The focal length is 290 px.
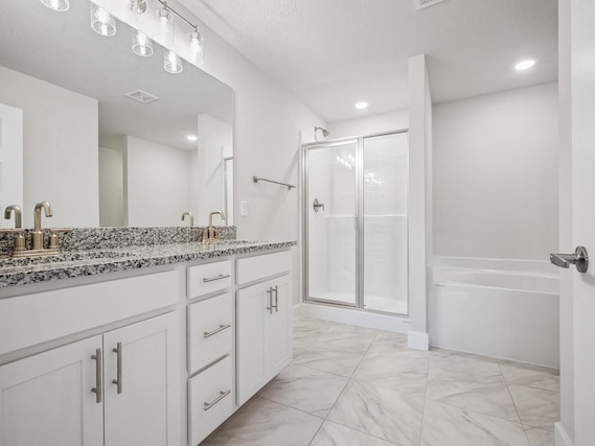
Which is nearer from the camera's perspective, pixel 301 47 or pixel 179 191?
pixel 179 191

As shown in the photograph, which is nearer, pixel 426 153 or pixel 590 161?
pixel 590 161

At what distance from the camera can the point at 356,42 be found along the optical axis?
2.19 meters

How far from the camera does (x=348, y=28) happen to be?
2.04 metres

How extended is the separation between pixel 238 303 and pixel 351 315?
1805 mm

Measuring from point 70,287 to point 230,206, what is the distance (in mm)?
1463

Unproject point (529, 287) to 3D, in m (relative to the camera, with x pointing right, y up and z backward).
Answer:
(2.22, -0.62, -2.88)

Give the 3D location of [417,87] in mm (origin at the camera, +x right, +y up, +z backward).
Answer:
(956, 1087, -2370)

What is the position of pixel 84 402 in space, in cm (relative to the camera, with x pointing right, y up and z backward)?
(-58, -49, -78)

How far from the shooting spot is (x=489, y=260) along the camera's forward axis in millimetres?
3129

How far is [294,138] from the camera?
307 cm

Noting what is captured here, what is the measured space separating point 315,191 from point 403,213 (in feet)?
3.06

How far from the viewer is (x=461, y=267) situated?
3.23 m

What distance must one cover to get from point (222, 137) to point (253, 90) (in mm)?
646

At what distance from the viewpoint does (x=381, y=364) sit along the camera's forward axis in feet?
6.80

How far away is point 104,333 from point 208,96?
1.64m

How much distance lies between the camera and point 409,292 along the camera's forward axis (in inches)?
96.3

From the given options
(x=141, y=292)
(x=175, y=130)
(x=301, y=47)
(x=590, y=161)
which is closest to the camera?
(x=590, y=161)

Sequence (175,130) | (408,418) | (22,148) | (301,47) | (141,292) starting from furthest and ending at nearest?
1. (301,47)
2. (175,130)
3. (408,418)
4. (22,148)
5. (141,292)

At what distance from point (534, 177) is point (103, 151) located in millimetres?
3682

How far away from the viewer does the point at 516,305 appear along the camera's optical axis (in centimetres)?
212

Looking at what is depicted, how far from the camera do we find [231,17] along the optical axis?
1.89m

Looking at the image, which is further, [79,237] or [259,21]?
[259,21]
